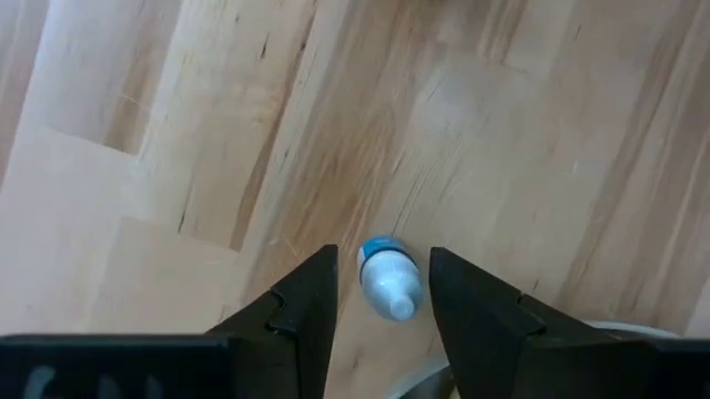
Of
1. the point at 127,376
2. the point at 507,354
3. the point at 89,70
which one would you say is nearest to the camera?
the point at 127,376

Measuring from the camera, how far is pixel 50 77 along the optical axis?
128 millimetres

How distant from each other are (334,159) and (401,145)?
25 mm

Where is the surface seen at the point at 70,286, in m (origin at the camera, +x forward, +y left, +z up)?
(0.134, 0.108, -0.032)

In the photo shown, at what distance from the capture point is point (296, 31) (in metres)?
0.13

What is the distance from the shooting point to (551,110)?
0.13 m

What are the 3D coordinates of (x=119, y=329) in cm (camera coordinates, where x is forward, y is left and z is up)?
(13.6, 9.1, -4.8)

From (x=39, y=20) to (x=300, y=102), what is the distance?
9.6 cm

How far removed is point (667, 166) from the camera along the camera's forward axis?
0.14m

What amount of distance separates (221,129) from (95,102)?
1.82 inches

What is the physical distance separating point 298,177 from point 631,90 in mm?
128

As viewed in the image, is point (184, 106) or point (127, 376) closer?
point (127, 376)

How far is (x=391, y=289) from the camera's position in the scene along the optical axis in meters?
0.09

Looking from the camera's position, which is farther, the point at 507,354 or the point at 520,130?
the point at 520,130

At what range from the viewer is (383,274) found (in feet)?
0.31

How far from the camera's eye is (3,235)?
13.2 centimetres

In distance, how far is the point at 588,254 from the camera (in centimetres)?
13.7
